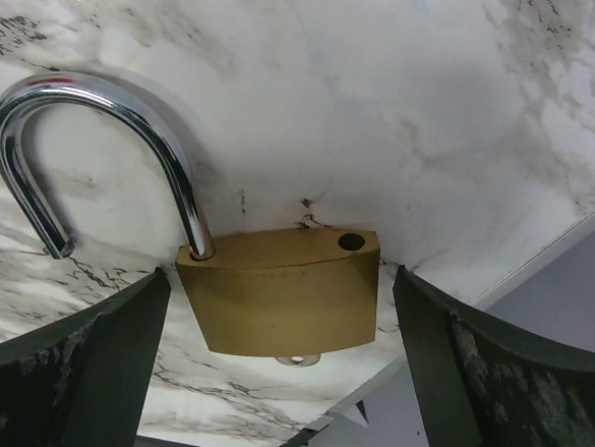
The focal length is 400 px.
Depth check: which is nearer the camera, point x=40, y=305 or point x=161, y=219? -> point x=161, y=219
What's farther from the viewpoint: point x=564, y=189 or point x=165, y=101? -> point x=564, y=189
I'd like the distance from the camera to the large brass padlock seen at x=278, y=292. (in inches) -> 5 inches
Between point x=431, y=201 and the large brass padlock seen at x=278, y=292, how far is it, in inches? -> 2 inches
